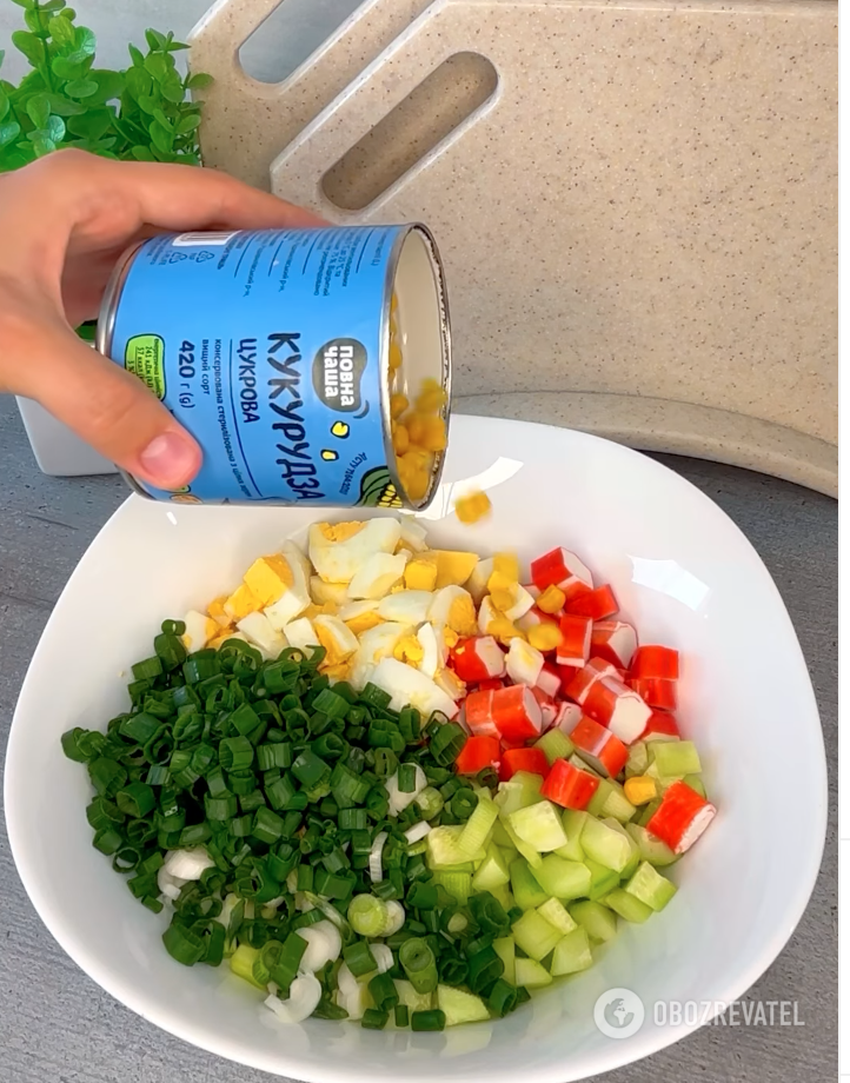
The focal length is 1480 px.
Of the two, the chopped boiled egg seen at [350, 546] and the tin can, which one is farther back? Comparing the tin can and the chopped boiled egg seen at [350, 546], the more distant object is the chopped boiled egg.
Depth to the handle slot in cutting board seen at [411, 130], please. Along the camera's viewing axis, the handle slot in cutting board seen at [411, 130] is 529mm out.
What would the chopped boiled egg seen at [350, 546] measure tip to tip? Along its longest axis, the chopped boiled egg seen at [350, 546] measures 32mm.
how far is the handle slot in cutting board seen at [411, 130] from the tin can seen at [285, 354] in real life The actual distance between the tin can seen at [285, 354] and the handle slot in cutting board seen at [411, 130] is close to 183mm.
